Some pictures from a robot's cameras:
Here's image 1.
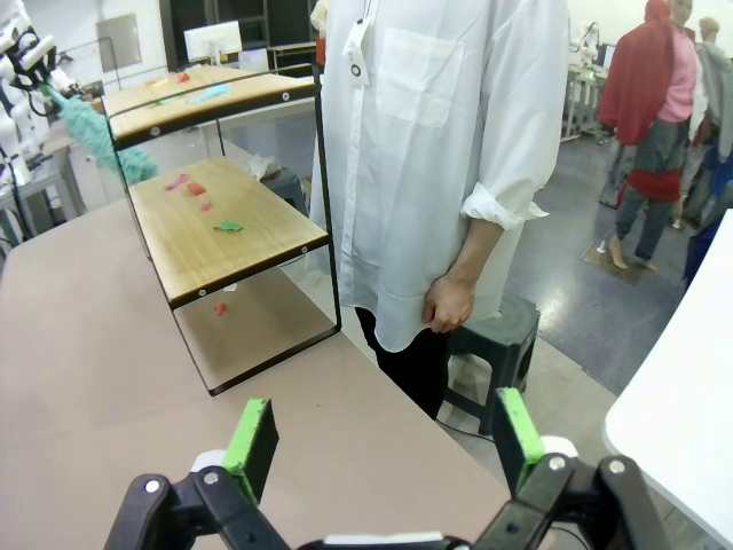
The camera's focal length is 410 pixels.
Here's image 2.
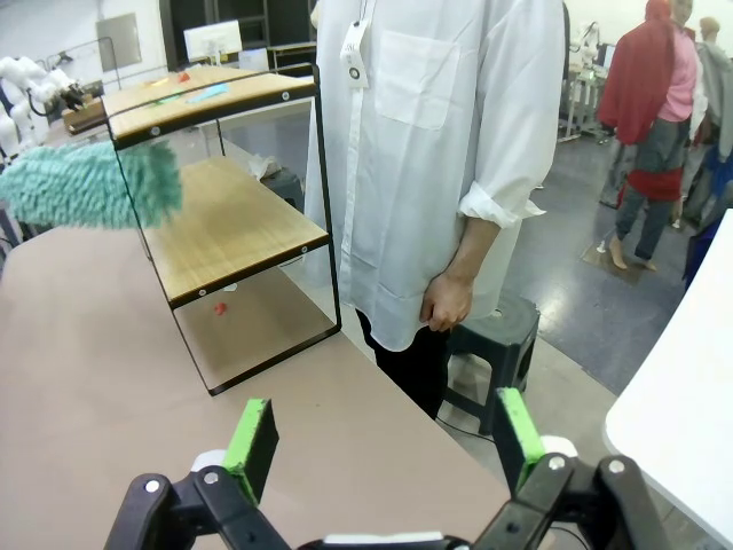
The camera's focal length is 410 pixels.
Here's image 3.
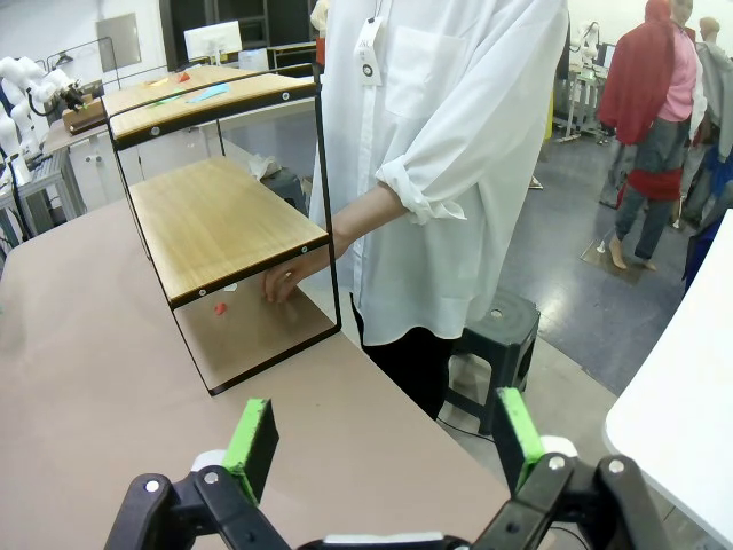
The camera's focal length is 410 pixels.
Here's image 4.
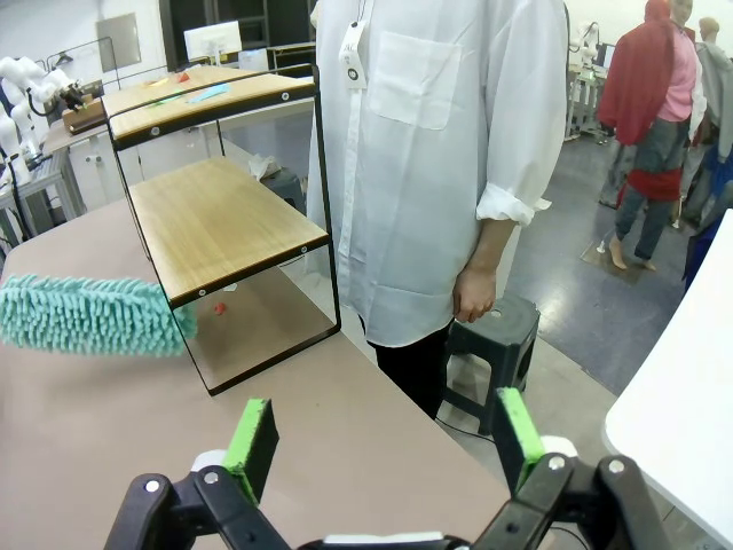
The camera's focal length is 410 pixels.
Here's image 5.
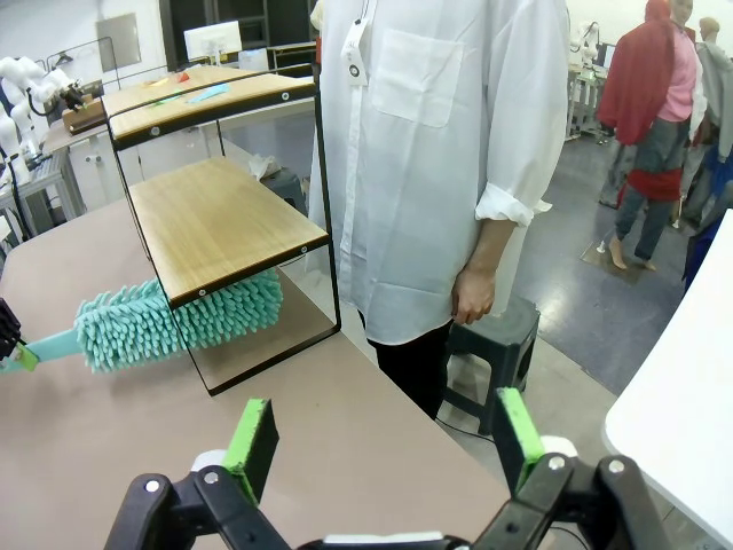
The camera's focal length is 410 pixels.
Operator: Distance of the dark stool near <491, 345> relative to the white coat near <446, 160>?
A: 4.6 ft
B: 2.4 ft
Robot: B
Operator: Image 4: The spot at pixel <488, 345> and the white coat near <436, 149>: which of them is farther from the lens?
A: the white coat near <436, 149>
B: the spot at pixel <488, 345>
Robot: B
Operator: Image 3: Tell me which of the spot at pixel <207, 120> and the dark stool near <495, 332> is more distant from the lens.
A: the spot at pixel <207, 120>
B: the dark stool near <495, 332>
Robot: B
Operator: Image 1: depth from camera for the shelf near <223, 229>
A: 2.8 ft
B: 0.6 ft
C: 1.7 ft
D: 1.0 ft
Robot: C
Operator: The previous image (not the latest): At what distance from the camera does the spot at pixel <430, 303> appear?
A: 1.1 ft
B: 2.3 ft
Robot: B
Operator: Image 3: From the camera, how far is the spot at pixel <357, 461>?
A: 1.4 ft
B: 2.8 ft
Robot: A
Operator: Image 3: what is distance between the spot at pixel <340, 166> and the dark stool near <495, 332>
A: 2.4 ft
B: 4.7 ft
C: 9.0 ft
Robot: A
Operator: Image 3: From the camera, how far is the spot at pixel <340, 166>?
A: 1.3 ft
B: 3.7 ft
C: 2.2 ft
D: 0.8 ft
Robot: C
